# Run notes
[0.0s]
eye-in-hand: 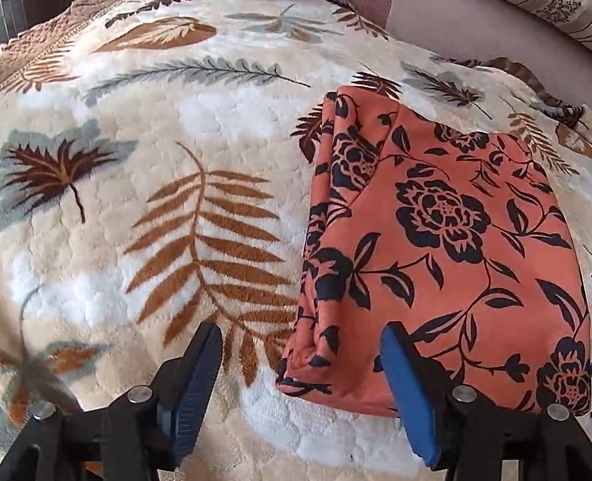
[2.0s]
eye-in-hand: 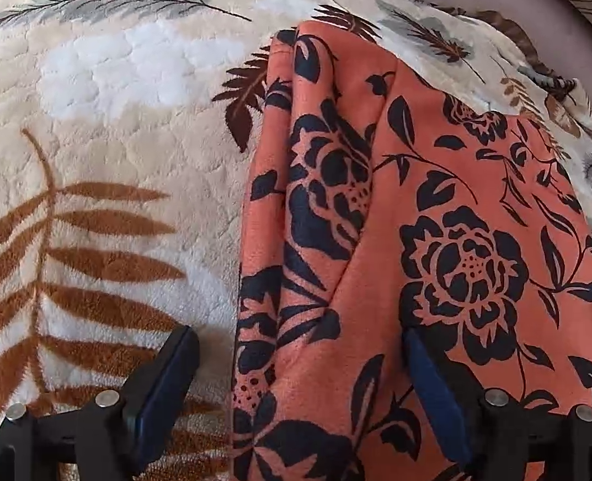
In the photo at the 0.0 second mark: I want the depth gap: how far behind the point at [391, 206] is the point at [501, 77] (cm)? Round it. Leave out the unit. 32
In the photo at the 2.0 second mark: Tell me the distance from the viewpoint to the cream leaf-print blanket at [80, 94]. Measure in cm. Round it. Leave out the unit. 14
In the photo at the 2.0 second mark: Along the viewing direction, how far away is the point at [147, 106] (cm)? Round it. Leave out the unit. 15
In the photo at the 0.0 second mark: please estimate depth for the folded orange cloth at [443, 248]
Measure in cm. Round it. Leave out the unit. 20
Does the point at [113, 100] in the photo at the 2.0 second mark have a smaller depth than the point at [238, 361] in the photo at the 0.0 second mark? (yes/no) Yes
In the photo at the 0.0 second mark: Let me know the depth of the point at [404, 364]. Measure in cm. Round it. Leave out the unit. 9
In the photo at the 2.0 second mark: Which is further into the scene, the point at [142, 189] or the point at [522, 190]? point at [522, 190]
